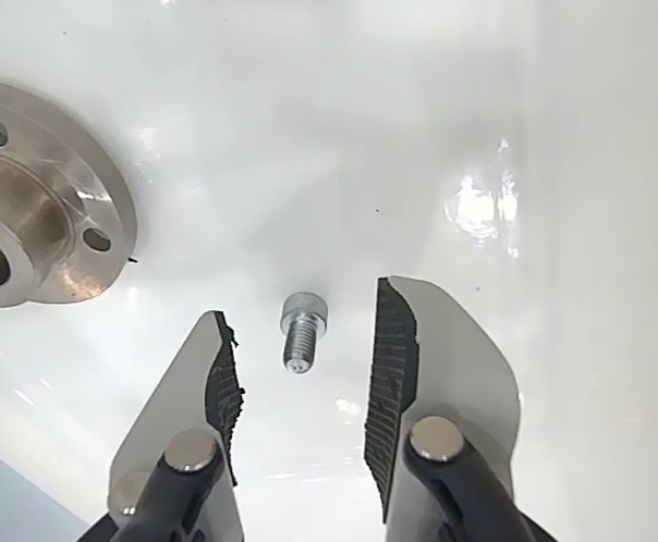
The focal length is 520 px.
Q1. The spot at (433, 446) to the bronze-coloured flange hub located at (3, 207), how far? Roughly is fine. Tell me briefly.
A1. Approximately 9 centimetres.

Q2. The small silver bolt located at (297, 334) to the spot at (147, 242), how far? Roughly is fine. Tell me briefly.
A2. Approximately 4 centimetres.

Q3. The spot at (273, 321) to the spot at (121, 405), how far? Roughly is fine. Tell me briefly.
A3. Approximately 8 centimetres.

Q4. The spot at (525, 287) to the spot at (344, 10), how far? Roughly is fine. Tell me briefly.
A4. Approximately 8 centimetres.

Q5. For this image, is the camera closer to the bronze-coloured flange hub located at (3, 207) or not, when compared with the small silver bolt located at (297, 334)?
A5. Yes

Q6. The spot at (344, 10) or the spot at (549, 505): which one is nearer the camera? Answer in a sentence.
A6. The spot at (344, 10) is in front.

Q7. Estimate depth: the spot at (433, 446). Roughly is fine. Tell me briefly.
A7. Somewhere near 8 centimetres.

